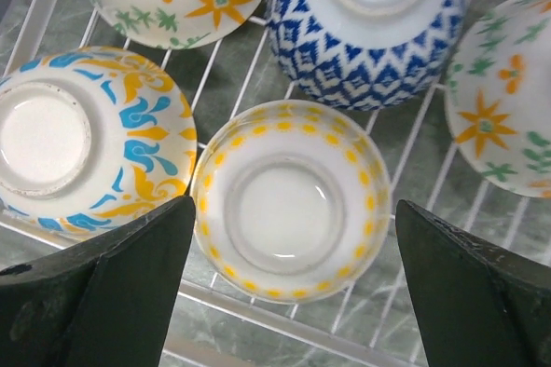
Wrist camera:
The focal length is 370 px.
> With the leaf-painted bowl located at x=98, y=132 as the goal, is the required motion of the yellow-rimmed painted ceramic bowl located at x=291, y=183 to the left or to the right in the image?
left
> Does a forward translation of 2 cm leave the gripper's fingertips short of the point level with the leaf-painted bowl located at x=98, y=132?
yes
